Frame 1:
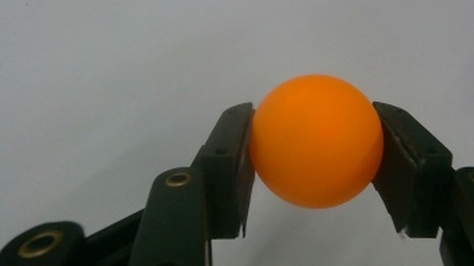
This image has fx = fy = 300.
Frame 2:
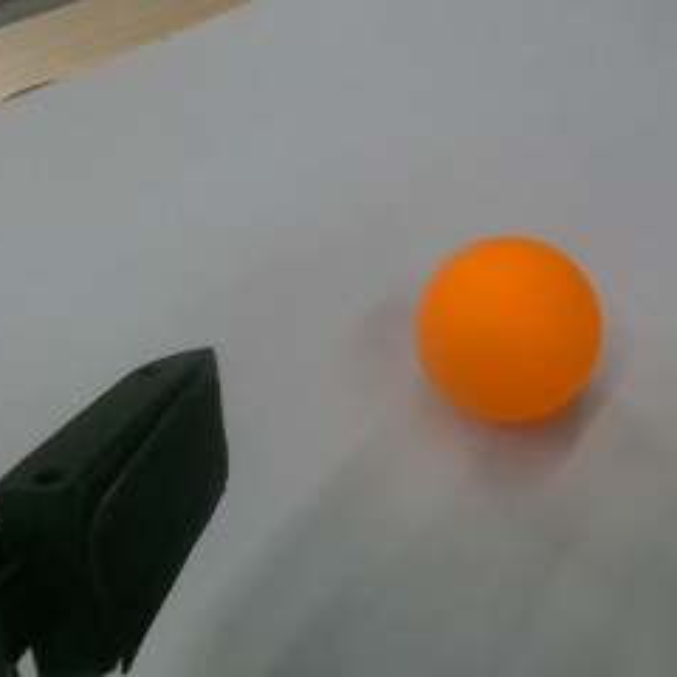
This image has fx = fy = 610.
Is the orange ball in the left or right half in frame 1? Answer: Right.
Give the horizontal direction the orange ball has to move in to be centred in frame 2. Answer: Left.
